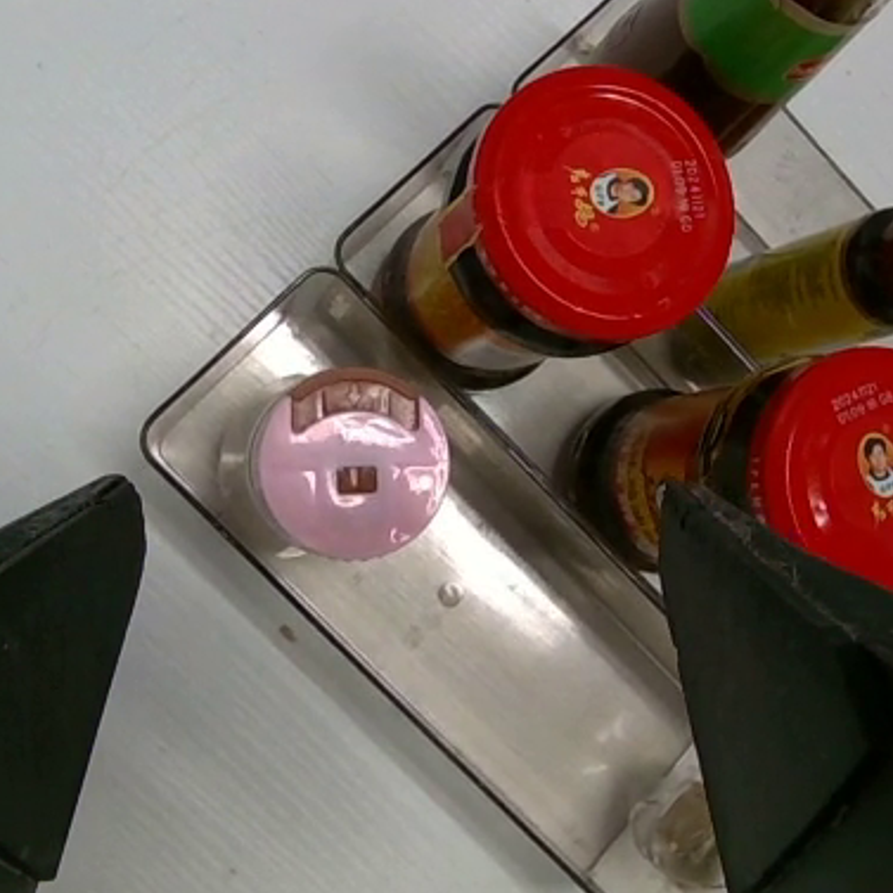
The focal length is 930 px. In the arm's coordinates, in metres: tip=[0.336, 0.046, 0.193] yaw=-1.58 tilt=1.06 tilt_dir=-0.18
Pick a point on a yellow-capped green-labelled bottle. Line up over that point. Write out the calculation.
Yellow-capped green-labelled bottle: pixel (768, 5)
Going straight down, the gripper lands at: (318, 510)
Error right in the picture ≈ 0.092 m
Error up in the picture ≈ 0.114 m
Picture right, in the arm's axes = (cos(yaw), sin(yaw)) = (cos(-1.58), sin(-1.58)) = (-0.009, -1.000)
Picture up, in the arm's axes = (-sin(yaw), cos(yaw)) = (1.000, -0.009)
Move = error right · picture right + error up · picture up = 0.092 · (-0.009, -1.000) + 0.114 · (1.000, -0.009) = (0.113, -0.093) m
Target = tip + move = (0.336, 0.046) + (0.113, -0.093) = (0.449, -0.047) m
Length of the move = √(0.113² + (-0.093)²) = 0.146 m
Lined up to begin with (within 0.02 m)? 0.146 ≥ 0.02, so no
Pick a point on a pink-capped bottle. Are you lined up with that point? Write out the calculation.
Pink-capped bottle: pixel (349, 465)
Going straight down, the gripper lands at: (318, 510)
Error right in the picture ≈ 0.007 m
Error up in the picture ≈ 0.010 m
Picture right, in the arm's axes = (cos(yaw), sin(yaw)) = (cos(-1.58), sin(-1.58)) = (-0.009, -1.000)
Picture up, in the arm's axes = (-sin(yaw), cos(yaw)) = (1.000, -0.009)
Move = error right · picture right + error up · picture up = 0.007 · (-0.009, -1.000) + 0.010 · (1.000, -0.009) = (0.010, -0.007) m
Target = tip + move = (0.336, 0.046) + (0.010, -0.007) = (0.346, 0.039) m
Length of the move = √(0.010² + (-0.007)²) = 0.012 m
Lined up (within 0.02 m)? 0.012 < 0.02, so yes
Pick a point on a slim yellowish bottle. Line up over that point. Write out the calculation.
Slim yellowish bottle: pixel (827, 280)
Going straight down, the gripper lands at: (318, 510)
Error right in the picture ≈ 0.153 m
Error up in the picture ≈ 0.069 m
Picture right, in the arm's axes = (cos(yaw), sin(yaw)) = (cos(-1.58), sin(-1.58)) = (-0.009, -1.000)
Picture up, in the arm's axes = (-sin(yaw), cos(yaw)) = (1.000, -0.009)
Move = error right · picture right + error up · picture up = 0.153 · (-0.009, -1.000) + 0.069 · (1.000, -0.009) = (0.068, -0.154) m
Target = tip + move = (0.336, 0.046) + (0.068, -0.154) = (0.404, -0.108) m
Length of the move = √(0.068² + (-0.154)²) = 0.168 m
Lined up to begin with (within 0.02 m)? 0.168 ≥ 0.02, so no
